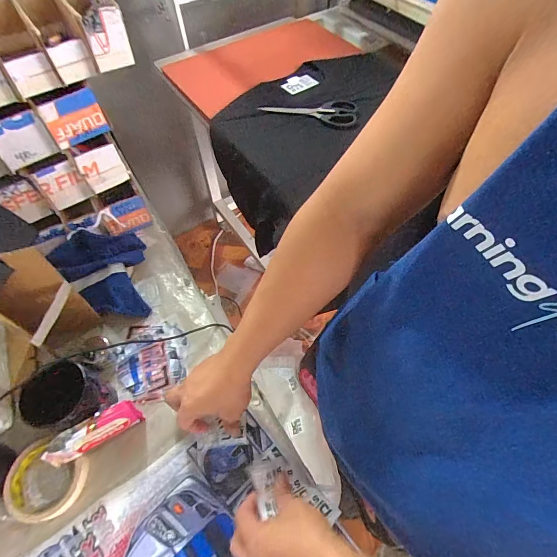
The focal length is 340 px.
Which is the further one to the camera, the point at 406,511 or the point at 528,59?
the point at 406,511

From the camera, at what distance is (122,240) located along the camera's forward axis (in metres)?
0.62

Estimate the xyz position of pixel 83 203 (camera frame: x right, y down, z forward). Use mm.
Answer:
(-350, -134, 618)

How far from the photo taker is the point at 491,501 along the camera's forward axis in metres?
0.24

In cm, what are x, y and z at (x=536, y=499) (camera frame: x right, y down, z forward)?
(15.1, 13.0, 20.2)

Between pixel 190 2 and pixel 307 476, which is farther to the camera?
pixel 190 2

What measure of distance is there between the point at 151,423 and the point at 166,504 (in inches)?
4.08

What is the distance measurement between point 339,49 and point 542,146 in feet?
3.53

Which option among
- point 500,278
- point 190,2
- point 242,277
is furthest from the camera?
point 242,277

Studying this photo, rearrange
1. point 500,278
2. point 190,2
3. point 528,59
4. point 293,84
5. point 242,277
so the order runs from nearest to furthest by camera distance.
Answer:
point 528,59, point 500,278, point 293,84, point 190,2, point 242,277

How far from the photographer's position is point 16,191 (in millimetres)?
542

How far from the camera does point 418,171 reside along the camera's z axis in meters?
0.25

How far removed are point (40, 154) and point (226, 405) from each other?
0.49 m

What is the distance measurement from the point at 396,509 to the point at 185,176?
142.5 cm

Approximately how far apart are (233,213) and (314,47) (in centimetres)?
68.4

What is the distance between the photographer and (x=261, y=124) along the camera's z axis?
25.56 inches

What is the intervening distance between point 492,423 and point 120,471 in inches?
17.79

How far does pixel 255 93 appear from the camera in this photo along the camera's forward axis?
693 millimetres

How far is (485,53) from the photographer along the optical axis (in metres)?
0.18

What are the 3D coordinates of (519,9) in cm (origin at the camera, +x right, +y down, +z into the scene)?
(11.0, -12.2, 15.6)

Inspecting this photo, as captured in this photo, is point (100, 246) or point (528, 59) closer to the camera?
point (528, 59)

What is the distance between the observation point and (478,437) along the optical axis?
240 mm

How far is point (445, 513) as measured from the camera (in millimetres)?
288
